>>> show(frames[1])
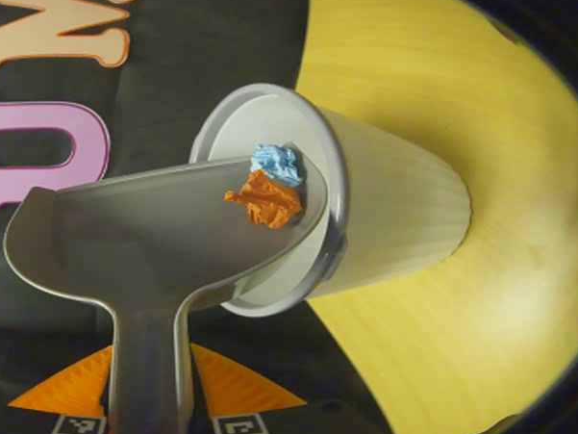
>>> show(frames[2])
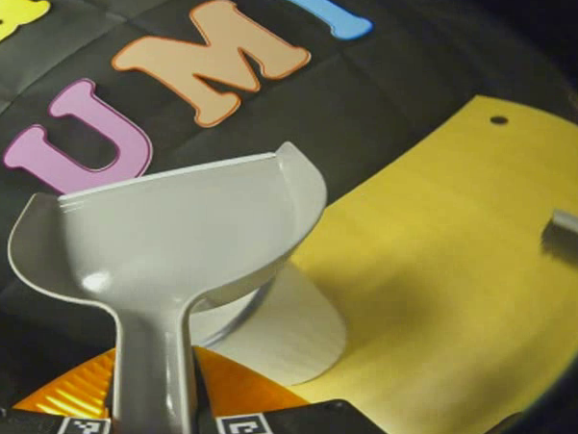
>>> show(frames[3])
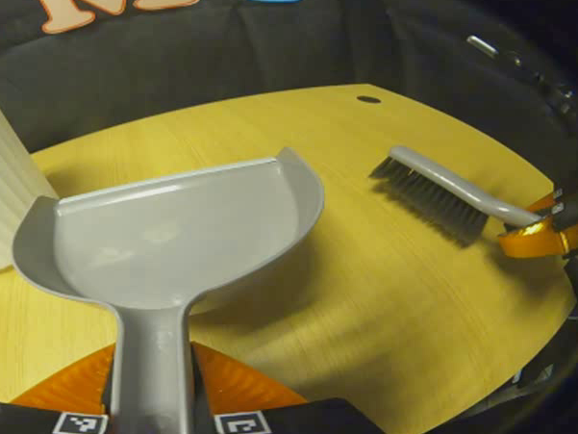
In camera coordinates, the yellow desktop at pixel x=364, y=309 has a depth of 0.221 metres.
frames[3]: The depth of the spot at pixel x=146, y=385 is 0.088 metres.
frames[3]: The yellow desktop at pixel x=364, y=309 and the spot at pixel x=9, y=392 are 0.281 metres apart.
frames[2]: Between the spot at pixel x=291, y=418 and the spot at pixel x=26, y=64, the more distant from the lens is the spot at pixel x=26, y=64.
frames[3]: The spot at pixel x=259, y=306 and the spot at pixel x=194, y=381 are 0.123 metres apart.
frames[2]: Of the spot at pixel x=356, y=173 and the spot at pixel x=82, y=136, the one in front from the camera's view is the spot at pixel x=82, y=136.
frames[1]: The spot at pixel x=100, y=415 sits 0.059 metres from the camera.
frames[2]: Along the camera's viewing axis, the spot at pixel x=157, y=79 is 0.459 metres out.
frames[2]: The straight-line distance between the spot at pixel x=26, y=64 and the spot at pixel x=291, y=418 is 0.632 metres.
